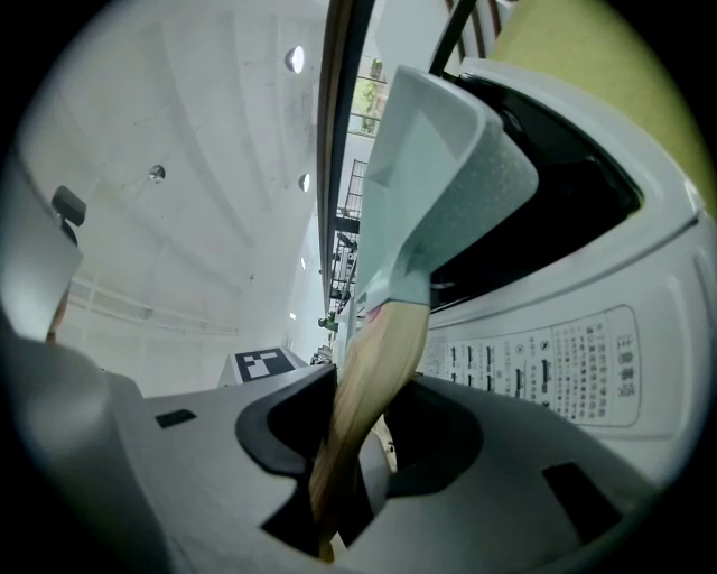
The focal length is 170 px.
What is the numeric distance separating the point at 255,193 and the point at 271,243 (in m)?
1.718

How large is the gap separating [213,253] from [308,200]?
415.9 centimetres

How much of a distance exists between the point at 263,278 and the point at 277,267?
575 mm

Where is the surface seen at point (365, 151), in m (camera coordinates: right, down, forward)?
(0.305, -6.618, 7.121)

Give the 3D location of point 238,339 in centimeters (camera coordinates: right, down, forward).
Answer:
(-366.9, 162.6, 434.5)

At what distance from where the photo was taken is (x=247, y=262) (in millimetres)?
4770

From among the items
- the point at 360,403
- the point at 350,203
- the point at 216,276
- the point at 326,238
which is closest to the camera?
the point at 360,403

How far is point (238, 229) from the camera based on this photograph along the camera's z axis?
159.64 inches

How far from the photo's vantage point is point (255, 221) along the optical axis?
4.841m

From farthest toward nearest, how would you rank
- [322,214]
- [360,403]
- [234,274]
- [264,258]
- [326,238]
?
[264,258]
[234,274]
[326,238]
[322,214]
[360,403]

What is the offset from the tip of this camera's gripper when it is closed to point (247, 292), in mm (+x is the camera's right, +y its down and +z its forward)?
(-3502, 157, 4604)

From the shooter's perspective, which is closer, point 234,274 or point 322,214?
point 322,214

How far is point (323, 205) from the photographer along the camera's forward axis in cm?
62.2

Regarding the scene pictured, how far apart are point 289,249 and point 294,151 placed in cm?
414.7

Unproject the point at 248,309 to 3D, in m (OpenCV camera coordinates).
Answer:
(-3.432, 0.761, 4.640)

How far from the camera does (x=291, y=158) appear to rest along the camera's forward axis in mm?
5597

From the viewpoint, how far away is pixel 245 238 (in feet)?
14.837

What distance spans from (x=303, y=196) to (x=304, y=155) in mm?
2443

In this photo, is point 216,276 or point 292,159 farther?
point 292,159

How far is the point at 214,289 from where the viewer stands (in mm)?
3428

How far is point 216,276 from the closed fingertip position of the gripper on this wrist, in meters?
4.897

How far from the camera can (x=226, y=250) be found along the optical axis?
12.288ft

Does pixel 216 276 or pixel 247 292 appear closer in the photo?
pixel 216 276

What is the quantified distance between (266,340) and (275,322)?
627 millimetres

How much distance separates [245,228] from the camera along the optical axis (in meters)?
4.407

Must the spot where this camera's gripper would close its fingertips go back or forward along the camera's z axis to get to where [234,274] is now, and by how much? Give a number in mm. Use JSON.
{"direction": "forward", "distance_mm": 4116}
